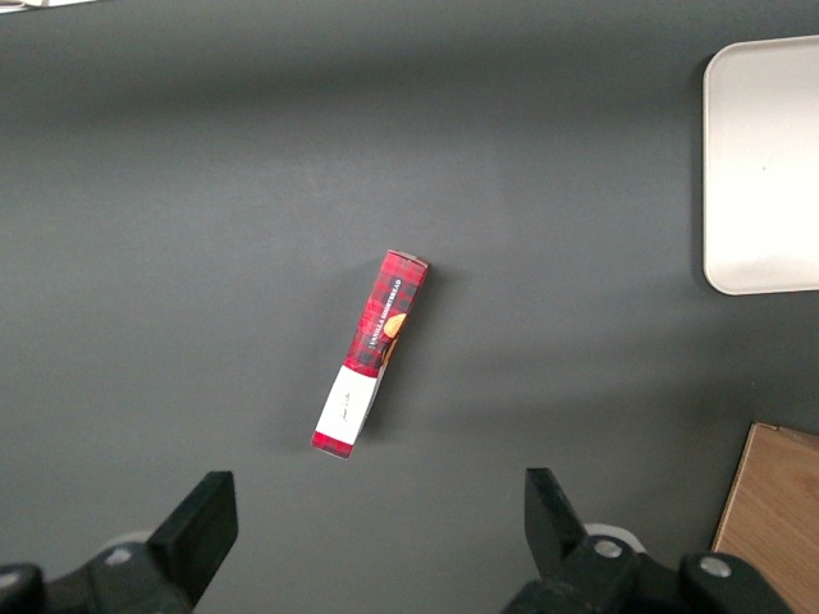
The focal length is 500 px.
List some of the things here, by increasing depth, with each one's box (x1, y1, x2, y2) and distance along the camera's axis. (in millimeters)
red plaid box: [312, 251, 429, 458]; 477 mm
brown wooden box: [713, 423, 819, 614]; 509 mm
white plastic tray: [704, 36, 819, 294]; 523 mm

